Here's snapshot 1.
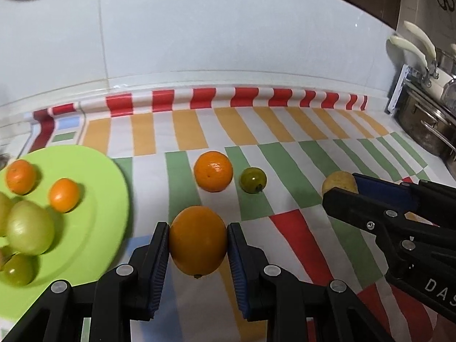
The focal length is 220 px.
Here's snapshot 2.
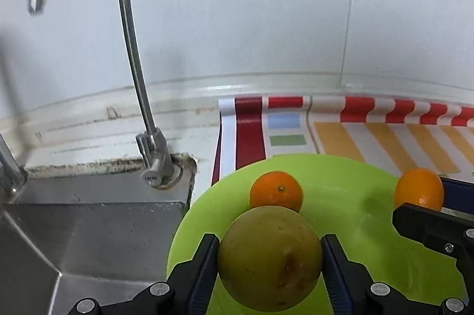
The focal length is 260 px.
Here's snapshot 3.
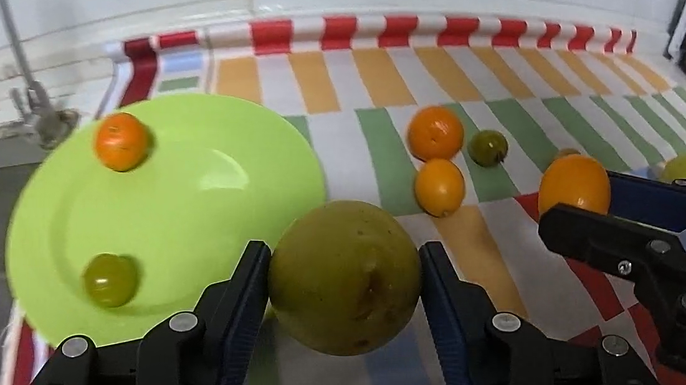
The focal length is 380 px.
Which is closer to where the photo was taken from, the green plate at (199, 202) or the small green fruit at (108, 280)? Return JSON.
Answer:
{"answer": "small green fruit"}
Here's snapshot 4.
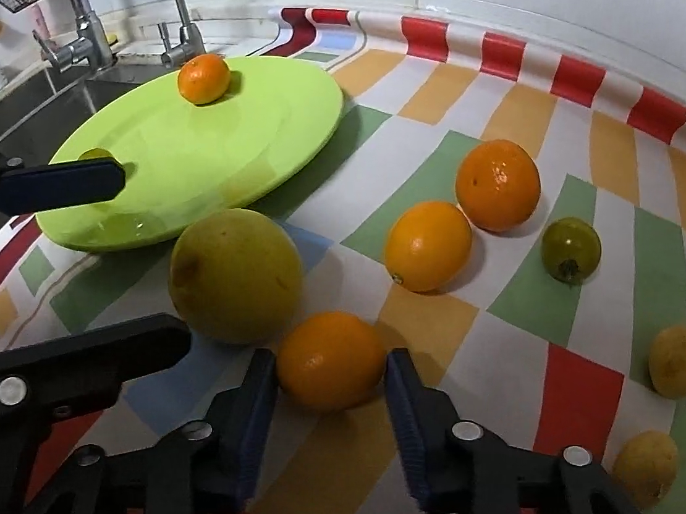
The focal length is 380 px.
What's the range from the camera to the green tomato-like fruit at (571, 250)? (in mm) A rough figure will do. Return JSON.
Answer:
{"answer_mm": 132}
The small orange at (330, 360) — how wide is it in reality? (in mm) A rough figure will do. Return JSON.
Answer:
{"answer_mm": 33}
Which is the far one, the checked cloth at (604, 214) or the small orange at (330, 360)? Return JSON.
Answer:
{"answer": "checked cloth"}
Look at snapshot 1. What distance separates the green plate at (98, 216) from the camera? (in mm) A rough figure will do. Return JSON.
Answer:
{"answer_mm": 192}
